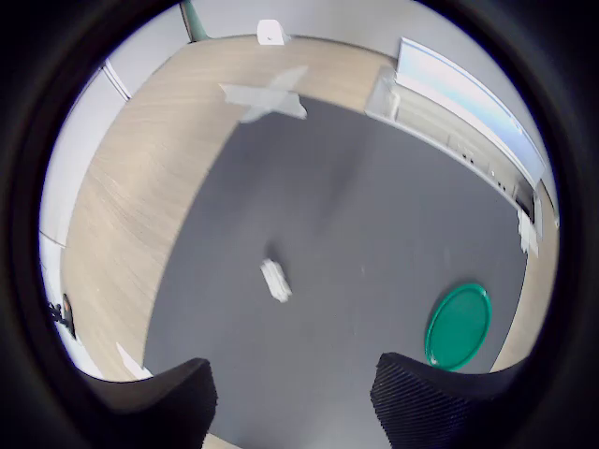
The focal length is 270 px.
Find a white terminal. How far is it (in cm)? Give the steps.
Position in the image: (276, 280)
Opposite edges: (267, 259), (285, 301)
Size in the image = sqrt((285 - 267)^2 + (301 - 259)^2) = 46 px
True size ≈ 3.4 cm
Distance = focal length * true size / size in the image = 270 * 3.4 / 46 = 20.0 cm
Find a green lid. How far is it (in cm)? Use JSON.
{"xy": [457, 327], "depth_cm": 18.0}
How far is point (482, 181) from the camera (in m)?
0.210
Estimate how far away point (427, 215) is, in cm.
20.8
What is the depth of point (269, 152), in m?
0.235
